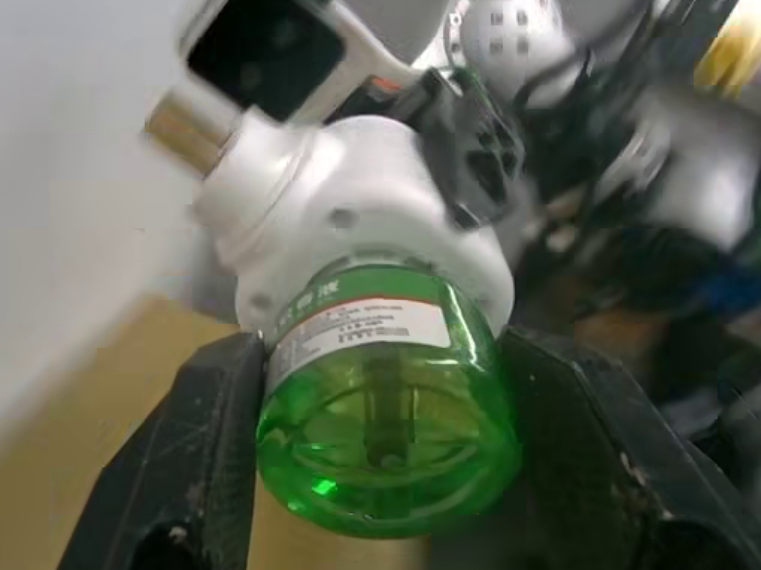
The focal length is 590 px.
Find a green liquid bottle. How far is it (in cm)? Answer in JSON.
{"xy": [387, 440], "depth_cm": 8.5}
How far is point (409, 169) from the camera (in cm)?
11.6
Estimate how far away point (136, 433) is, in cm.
6.9
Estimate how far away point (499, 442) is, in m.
0.08
